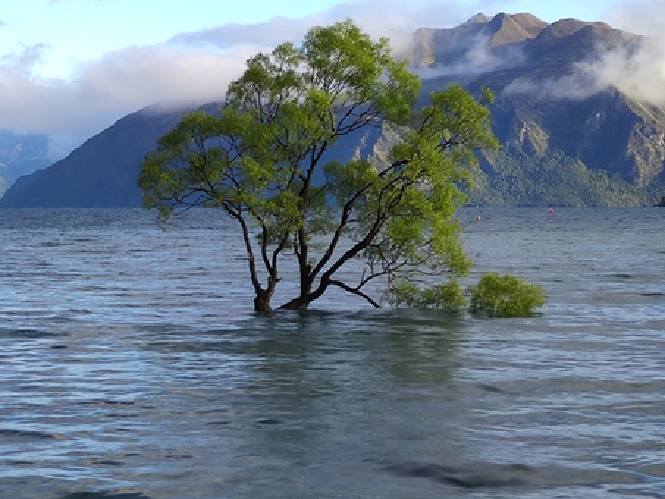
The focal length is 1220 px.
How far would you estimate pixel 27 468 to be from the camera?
66.1 feet

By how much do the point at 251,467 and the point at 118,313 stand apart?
32.4m

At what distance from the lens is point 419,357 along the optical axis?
36.9 metres

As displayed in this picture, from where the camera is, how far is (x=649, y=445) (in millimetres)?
23498

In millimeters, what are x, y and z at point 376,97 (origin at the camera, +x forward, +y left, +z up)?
(44511, -1530, 5426)

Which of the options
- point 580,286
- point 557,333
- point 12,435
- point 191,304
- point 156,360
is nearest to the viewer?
point 12,435

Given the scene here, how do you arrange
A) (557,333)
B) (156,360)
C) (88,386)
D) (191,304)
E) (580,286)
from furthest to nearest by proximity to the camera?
(580,286)
(191,304)
(557,333)
(156,360)
(88,386)

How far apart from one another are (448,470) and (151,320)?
96.6 ft

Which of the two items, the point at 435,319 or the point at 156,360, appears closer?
the point at 156,360

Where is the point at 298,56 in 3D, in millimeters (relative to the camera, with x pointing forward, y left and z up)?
(45831, 1299, 7142)

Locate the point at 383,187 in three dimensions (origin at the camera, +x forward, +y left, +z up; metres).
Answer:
(45.26, -1.84, 2.26)

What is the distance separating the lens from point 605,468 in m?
21.3

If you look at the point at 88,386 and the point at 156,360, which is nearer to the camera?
the point at 88,386

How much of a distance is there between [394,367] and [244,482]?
49.8 ft

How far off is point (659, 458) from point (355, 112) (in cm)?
2611

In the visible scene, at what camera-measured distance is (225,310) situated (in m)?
53.4

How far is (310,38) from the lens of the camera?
45.8m

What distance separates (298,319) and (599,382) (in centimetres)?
1824

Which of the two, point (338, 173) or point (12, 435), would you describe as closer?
point (12, 435)

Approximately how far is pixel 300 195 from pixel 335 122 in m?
2.99

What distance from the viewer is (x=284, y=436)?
956 inches

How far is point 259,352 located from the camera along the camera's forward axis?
3807cm

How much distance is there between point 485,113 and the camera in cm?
4498
